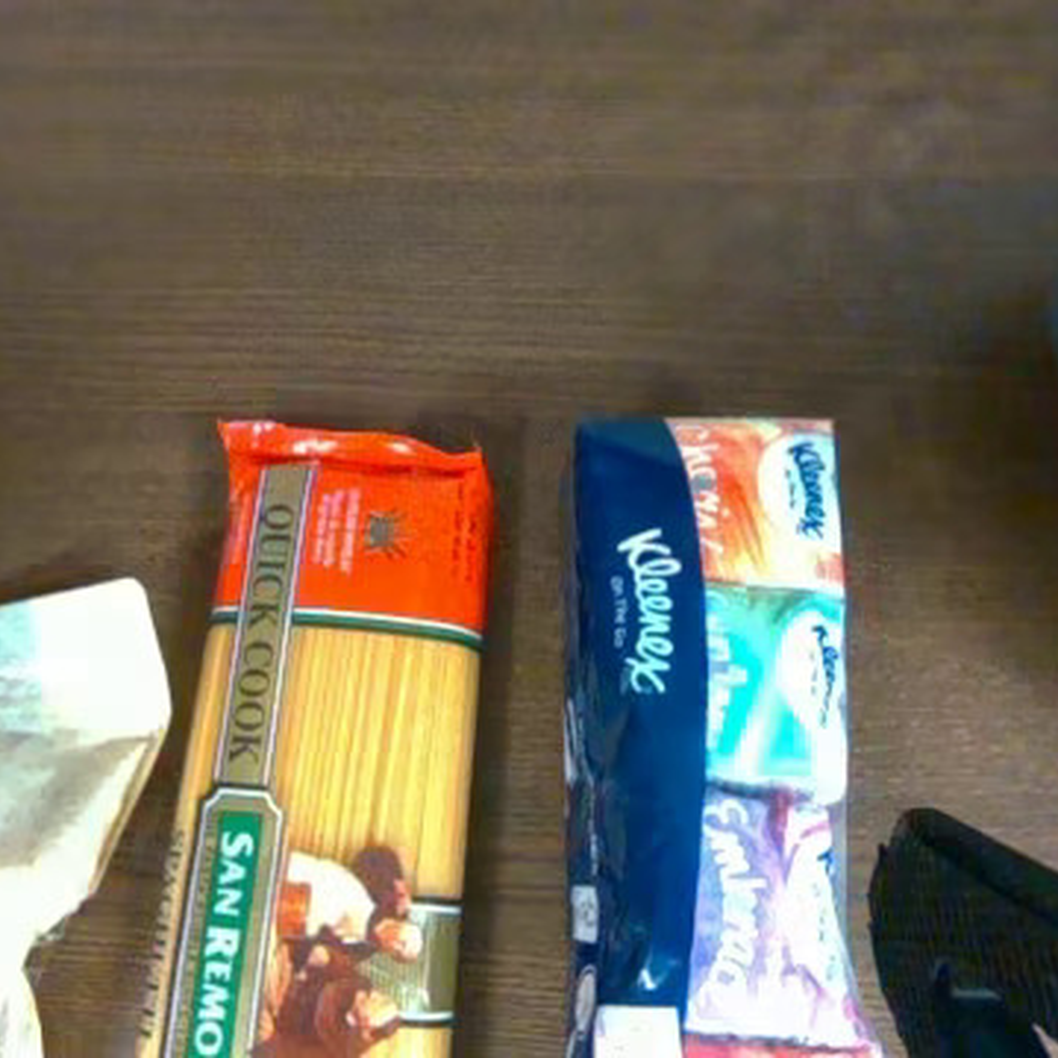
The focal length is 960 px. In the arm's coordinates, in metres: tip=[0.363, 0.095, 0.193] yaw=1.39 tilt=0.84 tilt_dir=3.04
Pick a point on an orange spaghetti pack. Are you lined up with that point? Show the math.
Orange spaghetti pack: at (345, 739)
Going straight down, the gripper lands at: (467, 899)
Error right in the image ~ -0.034 m
Error up in the image ~ 0.042 m
Image right, in the arm's axes = (cos(yaw), sin(yaw)) = (cos(1.39), sin(1.39)) = (0.180, 0.984)
Image up, in the arm's axes = (-sin(yaw), cos(yaw)) = (-0.984, 0.180)
Move = error right * image right + error up * image up = -0.034 * (0.180, 0.984) + 0.042 * (-0.984, 0.180) = (-0.047, -0.026) m
New position = tip + move = (0.363, 0.095) + (-0.047, -0.026) = (0.316, 0.069) m
Length of the move = sqrt((-0.047)**2 + (-0.026)**2) = 0.054 m
Lined up (within 0.02 m)? 0.054 >= 0.02, so no
